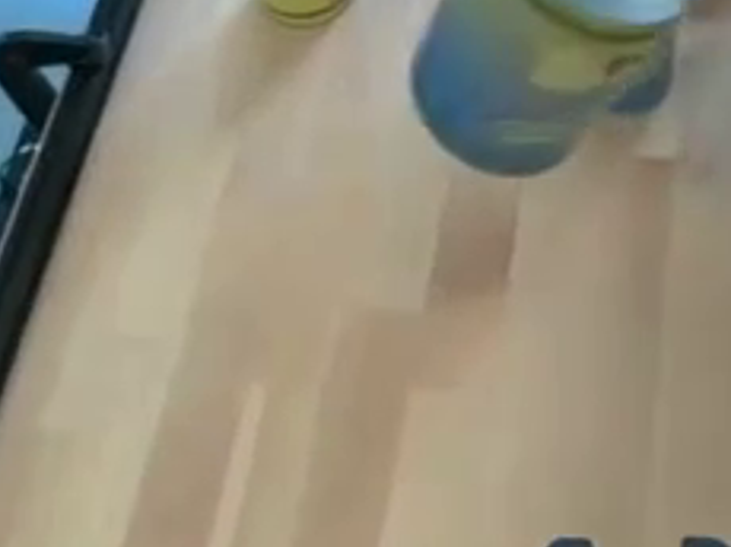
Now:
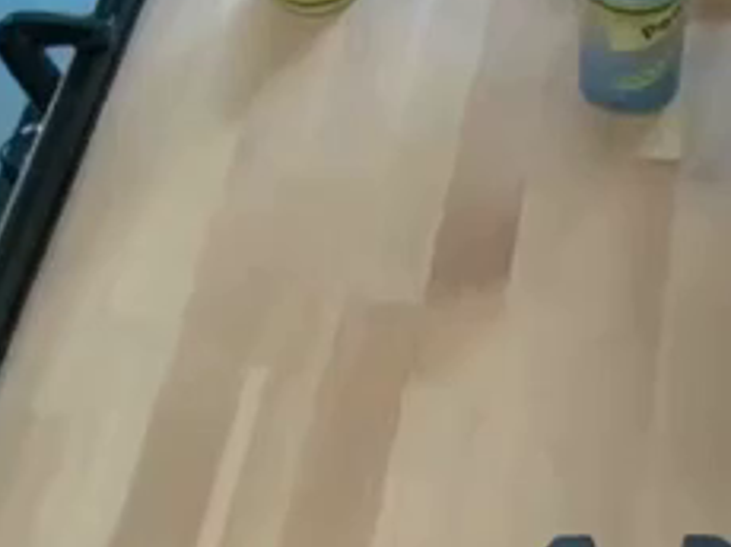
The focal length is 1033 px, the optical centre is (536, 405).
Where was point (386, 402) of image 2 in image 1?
[389, 409]
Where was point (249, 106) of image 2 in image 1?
[244, 119]
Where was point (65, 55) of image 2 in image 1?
[59, 74]
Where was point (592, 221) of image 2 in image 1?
[590, 222]
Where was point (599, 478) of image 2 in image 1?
[604, 479]
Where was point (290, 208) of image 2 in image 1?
[288, 219]
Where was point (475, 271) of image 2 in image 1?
[474, 276]
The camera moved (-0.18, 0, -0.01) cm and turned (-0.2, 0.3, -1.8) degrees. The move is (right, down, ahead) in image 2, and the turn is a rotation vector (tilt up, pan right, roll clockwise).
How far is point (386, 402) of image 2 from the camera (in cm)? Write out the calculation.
Match in image 1: (389, 409)
Lens distortion: small
Without the rotation = (389, 409) rotated by (0.2, -0.3, 1.8) degrees = (383, 401)
Parallax in x = 383 − 386 = -3 px, too small to triangulate
Estimated depth ≈ 58.9 cm
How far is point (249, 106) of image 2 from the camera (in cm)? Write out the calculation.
Match in image 1: (244, 119)
Lens distortion: small
Without the rotation = (244, 119) rotated by (0.2, -0.3, 1.8) degrees = (247, 106)
Parallax in x = 247 − 249 = -2 px, too small to triangulate
Estimated depth ≈ 67.9 cm
